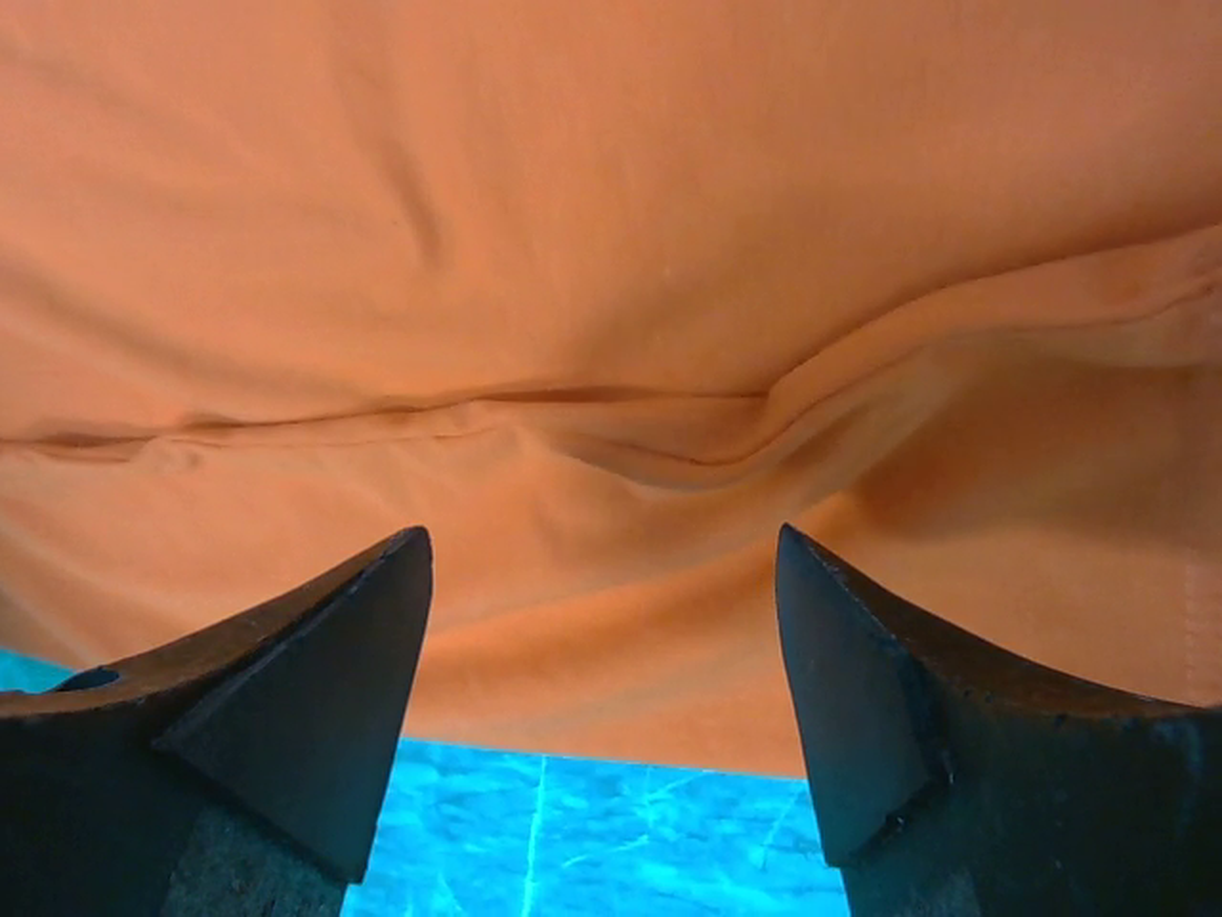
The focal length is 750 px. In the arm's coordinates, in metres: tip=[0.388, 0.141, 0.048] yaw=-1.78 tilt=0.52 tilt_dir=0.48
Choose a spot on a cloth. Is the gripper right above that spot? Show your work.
Cloth: pixel (650, 440)
Going straight down, the gripper lands at: (654, 469)
Gap right in the picture ≈ -0.002 m
Gap up in the picture ≈ 0.008 m
Picture right, in the arm's axes = (cos(yaw), sin(yaw)) = (cos(-1.78), sin(-1.78)) = (-0.208, -0.978)
Picture up, in the arm's axes = (-sin(yaw), cos(yaw)) = (0.978, -0.208)
Move = gap right × picture right + gap up × picture up = -0.002 × (-0.208, -0.978) + 0.008 × (0.978, -0.208) = (0.008, 0.000) m
Goal = tip + move = (0.388, 0.141) + (0.008, 0.000) = (0.396, 0.141) m
Distance to move = √(0.008² + 0.000²) = 0.008 m
Lined up (within 0.02 m)? 0.008 < 0.02, so yes
